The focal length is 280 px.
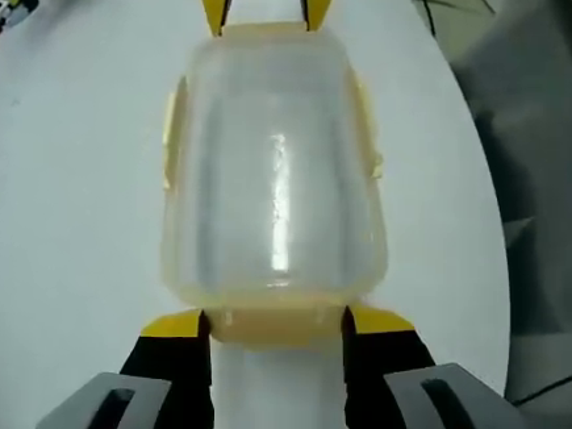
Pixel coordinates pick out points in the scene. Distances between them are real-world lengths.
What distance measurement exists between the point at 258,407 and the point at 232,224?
138 mm

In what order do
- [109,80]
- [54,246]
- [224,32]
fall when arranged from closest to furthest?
[224,32], [54,246], [109,80]

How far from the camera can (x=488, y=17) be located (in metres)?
1.419

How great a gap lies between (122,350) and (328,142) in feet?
0.765

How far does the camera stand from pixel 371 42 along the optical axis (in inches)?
10.00

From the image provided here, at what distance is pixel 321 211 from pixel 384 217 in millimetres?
51

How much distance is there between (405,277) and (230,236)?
0.132 meters

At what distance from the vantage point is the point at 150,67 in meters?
0.245

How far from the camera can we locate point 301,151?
0.683 ft

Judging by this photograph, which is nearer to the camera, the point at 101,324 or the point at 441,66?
the point at 101,324

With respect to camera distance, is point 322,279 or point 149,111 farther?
point 149,111

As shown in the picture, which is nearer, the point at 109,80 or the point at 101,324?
the point at 101,324

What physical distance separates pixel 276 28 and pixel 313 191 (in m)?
0.130

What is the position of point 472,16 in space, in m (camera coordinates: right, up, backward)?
(1.520, 1.481, -1.405)

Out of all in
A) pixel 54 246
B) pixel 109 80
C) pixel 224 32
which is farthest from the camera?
pixel 109 80

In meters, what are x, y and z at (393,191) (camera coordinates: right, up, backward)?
(0.086, 0.017, -0.210)

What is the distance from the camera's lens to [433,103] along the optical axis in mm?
233

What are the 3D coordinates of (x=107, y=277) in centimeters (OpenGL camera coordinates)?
(-14.3, -5.5, -19.0)

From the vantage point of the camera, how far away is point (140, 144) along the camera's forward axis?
22.1 cm

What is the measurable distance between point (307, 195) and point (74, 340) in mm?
236

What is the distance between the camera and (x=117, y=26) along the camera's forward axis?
27.1 centimetres

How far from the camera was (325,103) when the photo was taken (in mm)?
221

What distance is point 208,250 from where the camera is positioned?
190 mm
